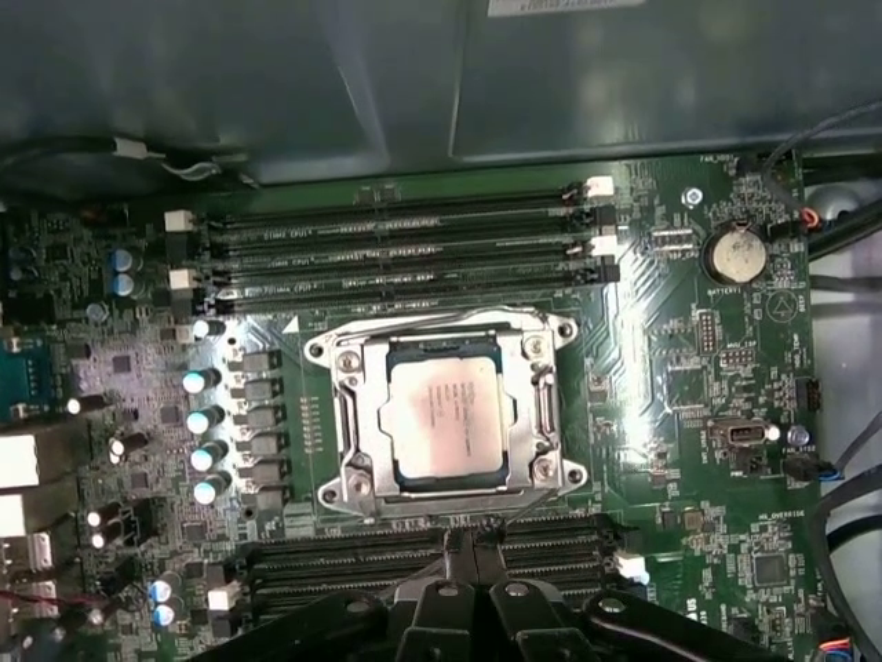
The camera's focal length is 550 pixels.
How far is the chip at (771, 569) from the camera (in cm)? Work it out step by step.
Physical span ≈ 1.3 cm
Edges: (755, 571), (788, 568)
Span in the image = √((788 − 755)² + (571 − 568)²) = 33 px
Distance from the camera = focal length × physical span / span in the image = 550 × 1.3 / 33 = 21.7 cm
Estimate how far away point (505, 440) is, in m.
0.204
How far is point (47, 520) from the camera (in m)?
0.192
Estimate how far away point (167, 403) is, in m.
0.209
